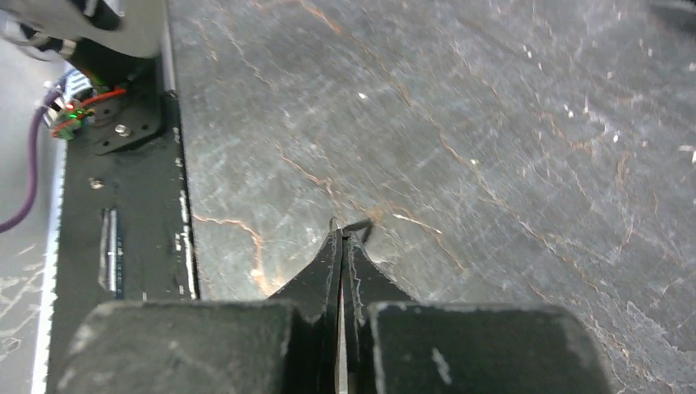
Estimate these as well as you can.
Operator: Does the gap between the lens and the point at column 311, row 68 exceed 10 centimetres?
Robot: yes
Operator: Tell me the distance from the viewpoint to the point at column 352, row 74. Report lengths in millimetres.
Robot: 301 millimetres
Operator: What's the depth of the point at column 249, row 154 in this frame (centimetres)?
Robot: 29.0 centimetres
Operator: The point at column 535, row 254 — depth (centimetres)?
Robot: 21.1 centimetres
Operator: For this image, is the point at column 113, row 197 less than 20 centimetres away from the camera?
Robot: no
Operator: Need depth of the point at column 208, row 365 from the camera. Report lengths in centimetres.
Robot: 3.0 centimetres
